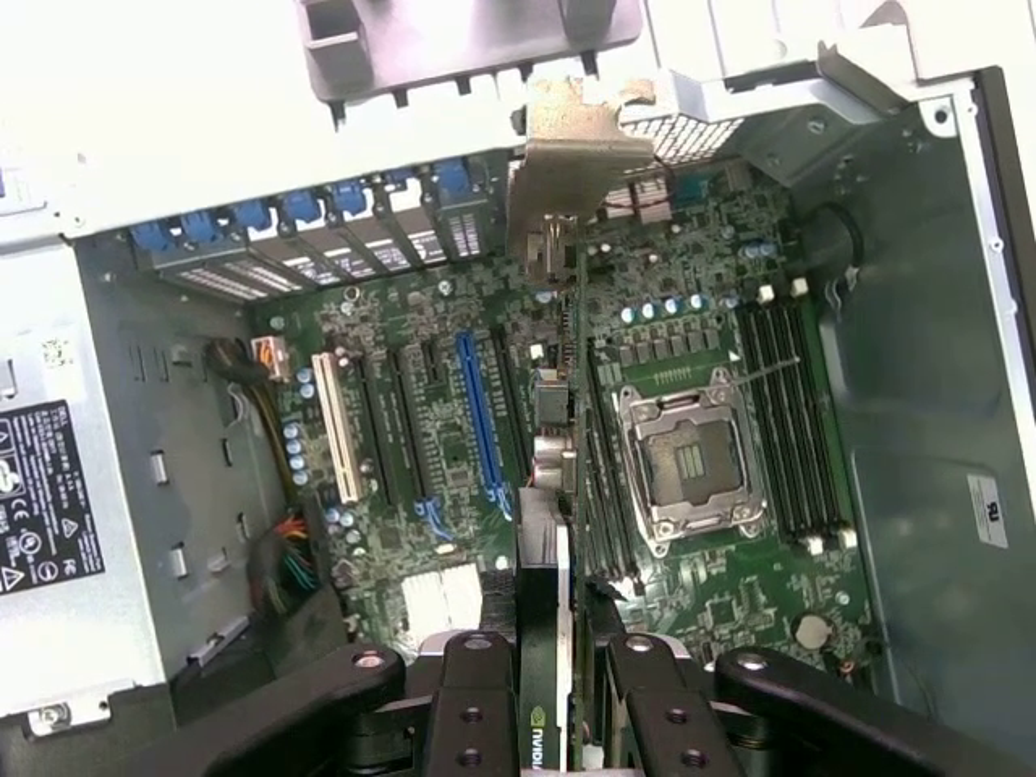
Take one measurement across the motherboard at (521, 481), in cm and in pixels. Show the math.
Physical size ≈ 30.4 cm
Opposite edges: (328, 531), (830, 403)
Size in the image = √((830 - 328)² + (531 - 403)²) = 518 px
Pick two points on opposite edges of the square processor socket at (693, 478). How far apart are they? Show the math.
Physical size ≈ 8.2 cm
Opposite edges: (676, 394), (704, 531)
Size in the image = √((704 - 676)² + (531 - 394)²) = 140 px
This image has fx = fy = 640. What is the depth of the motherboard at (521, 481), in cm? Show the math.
Depth = focal length × physical size / size in the image = 640 × 30.4 / 518 = 37.6 cm
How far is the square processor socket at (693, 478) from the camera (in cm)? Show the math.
Depth = focal length × physical size / size in the image = 640 × 8.2 / 140 = 37.5 cm
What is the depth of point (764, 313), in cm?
37.2
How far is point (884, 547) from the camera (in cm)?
35.4
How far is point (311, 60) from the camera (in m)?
0.381
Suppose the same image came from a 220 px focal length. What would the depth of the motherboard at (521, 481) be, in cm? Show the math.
Depth = focal length × physical size / size in the image = 220 × 30.4 / 518 = 12.9 cm
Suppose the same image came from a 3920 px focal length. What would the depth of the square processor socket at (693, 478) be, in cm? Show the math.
Depth = focal length × physical size / size in the image = 3920 × 8.2 / 140 = 229.6 cm
